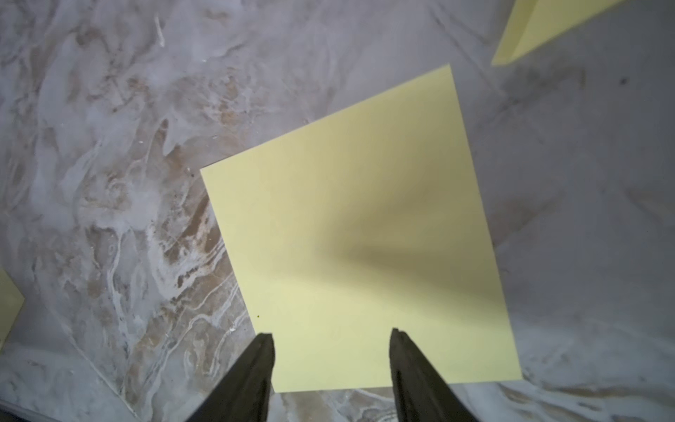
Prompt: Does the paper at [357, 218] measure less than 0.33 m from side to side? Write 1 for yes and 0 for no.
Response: 1

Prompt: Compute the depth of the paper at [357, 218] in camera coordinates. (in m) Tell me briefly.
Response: Measured from the camera, the paper at [357, 218] is 0.126 m away.

